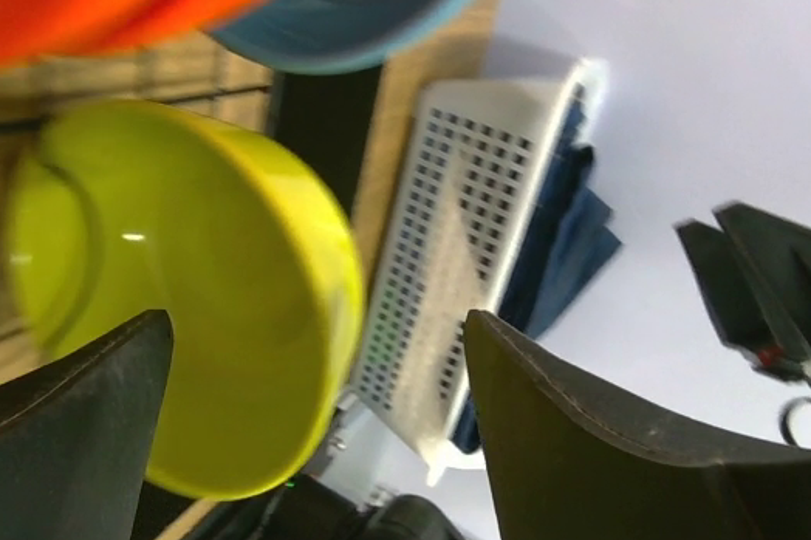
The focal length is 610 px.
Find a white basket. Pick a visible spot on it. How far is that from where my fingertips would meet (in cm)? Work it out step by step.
Where the fingertips would meet: pixel (315, 325), depth ≈ 14.9 cm
White basket: pixel (483, 133), depth ≈ 40.5 cm
Forward = object depth - fingertip depth = 40.5 - 14.9 = 25.6 cm
Right of the fingertips ≈ 10.1 cm
Down from the fingertips ≈ -9.6 cm
Distance = √(forward² + right² + down²) = √(25.6² + 10.1² + (-9.6)²) = 29.1 cm
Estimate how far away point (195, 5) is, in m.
0.090
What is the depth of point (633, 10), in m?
0.544
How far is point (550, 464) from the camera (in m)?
0.090
